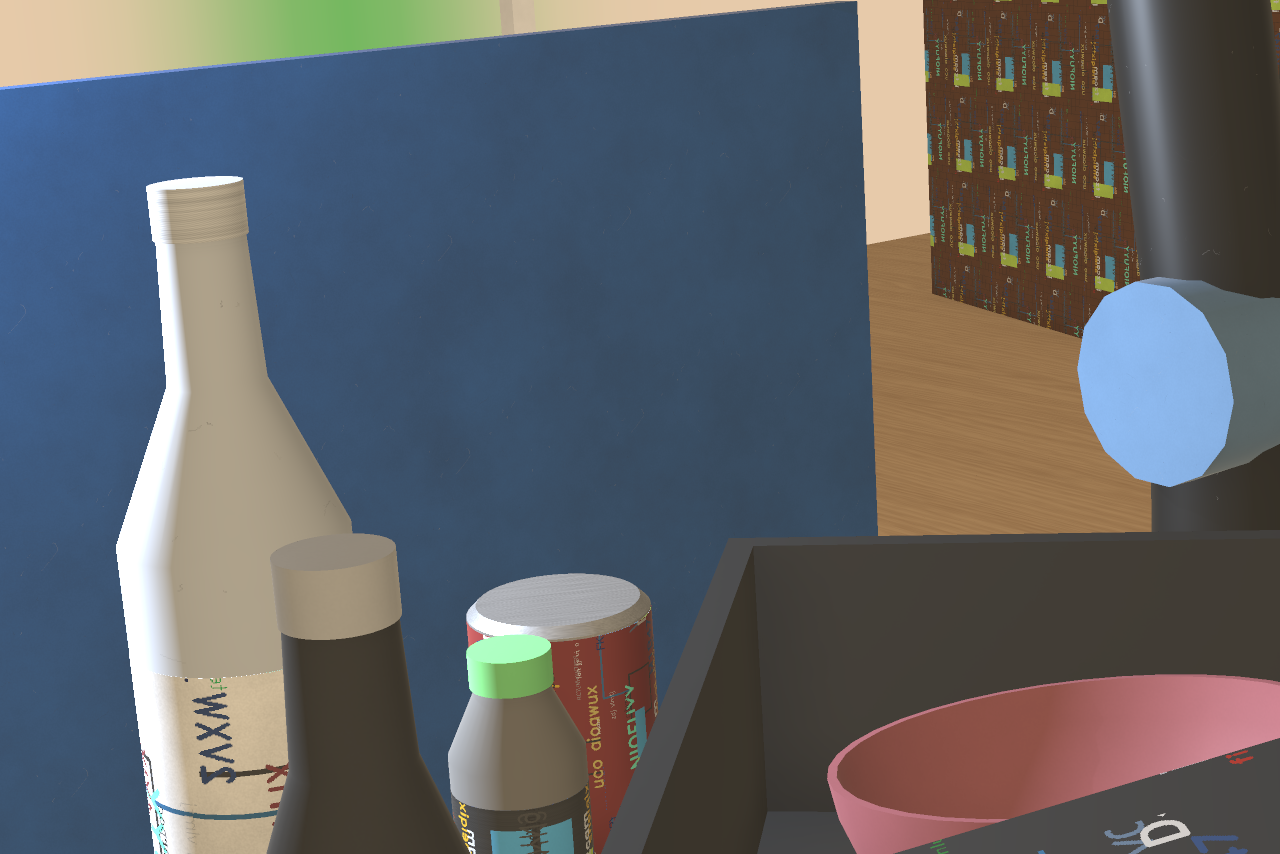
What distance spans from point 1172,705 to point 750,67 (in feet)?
2.110

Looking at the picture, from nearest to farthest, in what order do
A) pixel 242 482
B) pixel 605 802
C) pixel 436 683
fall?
pixel 242 482 → pixel 605 802 → pixel 436 683

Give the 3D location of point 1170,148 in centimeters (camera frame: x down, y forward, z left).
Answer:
(-11.4, 87.2, -21.7)

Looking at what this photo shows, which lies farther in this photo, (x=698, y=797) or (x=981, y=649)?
(x=981, y=649)

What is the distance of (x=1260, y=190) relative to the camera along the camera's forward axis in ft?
2.854

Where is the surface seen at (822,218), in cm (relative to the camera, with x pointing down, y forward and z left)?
(-13.0, 132.9, -11.4)

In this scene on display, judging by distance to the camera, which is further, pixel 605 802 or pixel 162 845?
pixel 605 802

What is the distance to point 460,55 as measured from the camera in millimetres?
1160

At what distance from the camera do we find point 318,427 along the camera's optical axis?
1.144m

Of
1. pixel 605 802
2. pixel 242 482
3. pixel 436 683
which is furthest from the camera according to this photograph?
pixel 436 683

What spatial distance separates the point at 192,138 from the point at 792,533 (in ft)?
1.564

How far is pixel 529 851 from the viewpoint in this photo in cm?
74.5

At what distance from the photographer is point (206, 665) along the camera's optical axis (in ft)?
2.193

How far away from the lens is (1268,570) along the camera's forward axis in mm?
840

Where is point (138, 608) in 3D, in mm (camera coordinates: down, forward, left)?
(58, 676, 159)

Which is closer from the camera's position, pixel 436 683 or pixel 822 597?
pixel 822 597

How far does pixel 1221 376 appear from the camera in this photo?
0.851 metres

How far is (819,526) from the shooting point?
4.488ft

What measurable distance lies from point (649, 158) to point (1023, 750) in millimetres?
587

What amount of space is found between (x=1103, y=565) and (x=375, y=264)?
46.6 cm

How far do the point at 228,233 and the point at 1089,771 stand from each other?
0.342 m

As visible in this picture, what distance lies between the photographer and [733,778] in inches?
31.24

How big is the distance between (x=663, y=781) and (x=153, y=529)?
178mm
